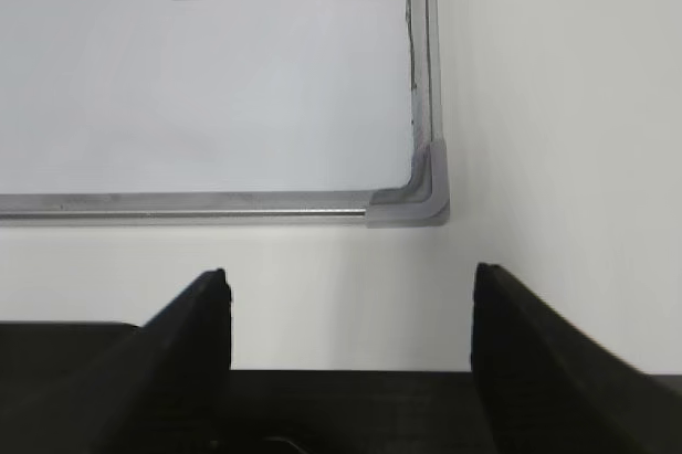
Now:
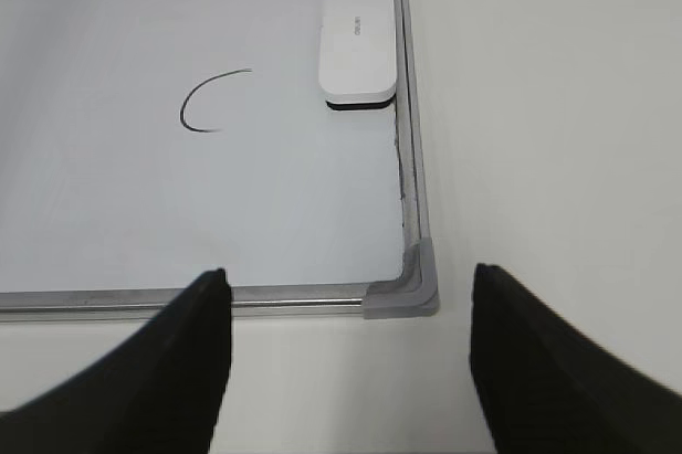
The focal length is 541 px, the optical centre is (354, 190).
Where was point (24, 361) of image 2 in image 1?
[4, 268]
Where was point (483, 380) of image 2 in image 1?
on the gripper
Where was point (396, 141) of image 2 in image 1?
[407, 15]
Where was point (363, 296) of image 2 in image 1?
[366, 206]
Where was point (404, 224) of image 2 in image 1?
[413, 121]
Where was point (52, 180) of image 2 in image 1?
[7, 60]
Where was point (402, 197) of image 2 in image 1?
[413, 87]
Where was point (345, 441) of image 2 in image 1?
[346, 355]
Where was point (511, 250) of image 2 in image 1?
[534, 152]
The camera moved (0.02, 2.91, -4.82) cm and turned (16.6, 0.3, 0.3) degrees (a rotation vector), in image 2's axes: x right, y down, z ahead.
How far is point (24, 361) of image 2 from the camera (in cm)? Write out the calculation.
Match in image 1: (4, 268)
Lens distortion: small
With the camera's turn undone = (4, 268) rotated by (-16.6, -0.3, -0.3) degrees = (-31, 443)
Shift in y = 443 - 361 = 82 px
Pixels from centre = 443 - 190 = 253 px
Depth = (focal length * move down - pixels from centre * move ahead) / shift = (541 * 2.91 - 253 * (-4.82)) / 82 = (1574.31 - (-1219.46)) / 82 = 2793.77 / 82 = 34.1 cm
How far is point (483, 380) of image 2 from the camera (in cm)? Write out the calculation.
Match in image 1: it moves with the camera, so can't triangulate
Depth by eye ~ 11.0 cm
